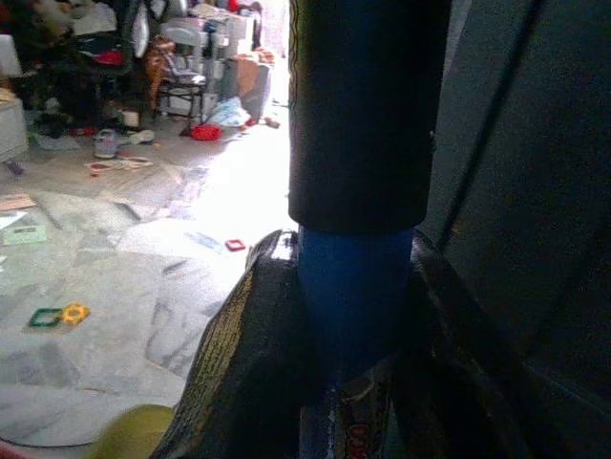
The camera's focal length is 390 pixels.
Where along the depth axis is pixel [369, 382], counting from the camera? Roughly is fine.
7 cm from the camera.
How far back from the lens is pixel [331, 362]? Roughly is fine.
Depth: 7 cm.
Estimate how far from the lens pixel [495, 176] is. Roughly is fine.
38 cm, roughly.
